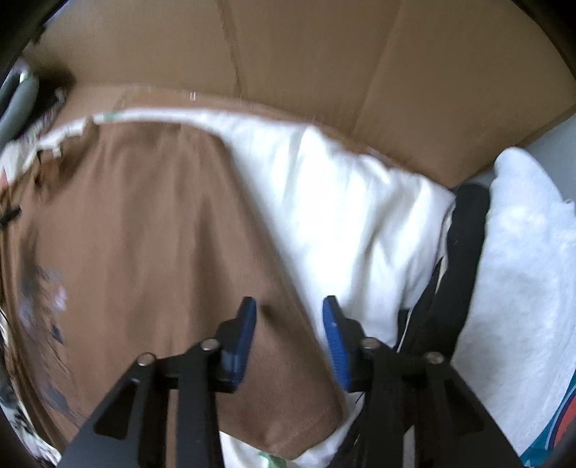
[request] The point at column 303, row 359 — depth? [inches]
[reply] 5 inches
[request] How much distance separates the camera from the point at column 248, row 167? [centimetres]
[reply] 17 centimetres
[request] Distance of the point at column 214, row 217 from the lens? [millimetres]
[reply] 157 millimetres
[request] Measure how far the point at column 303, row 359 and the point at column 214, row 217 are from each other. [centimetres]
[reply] 12 centimetres
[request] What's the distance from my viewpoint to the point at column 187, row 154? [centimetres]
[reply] 17 centimetres
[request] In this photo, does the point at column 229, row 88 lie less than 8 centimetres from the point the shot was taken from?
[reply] No
